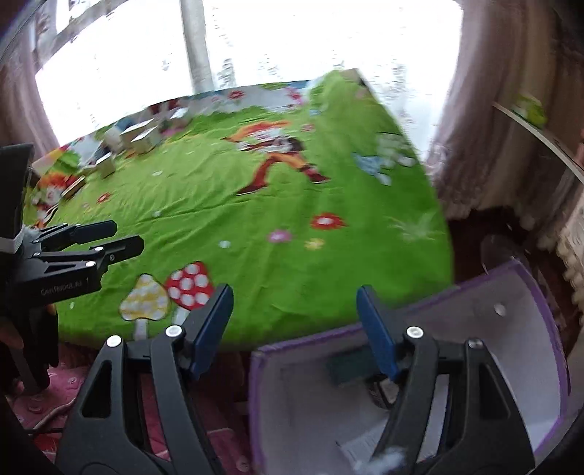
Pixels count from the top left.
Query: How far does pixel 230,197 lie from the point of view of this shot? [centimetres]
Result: Approximately 27.0 centimetres.
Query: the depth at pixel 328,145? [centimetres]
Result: 32.6 centimetres from the camera.
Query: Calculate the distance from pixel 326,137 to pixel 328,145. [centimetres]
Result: 1.9 centimetres
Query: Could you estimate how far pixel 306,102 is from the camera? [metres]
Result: Around 0.460 metres.
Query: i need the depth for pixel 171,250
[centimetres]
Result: The depth is 21.8 centimetres.
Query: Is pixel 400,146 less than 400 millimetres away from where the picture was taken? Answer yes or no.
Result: Yes.
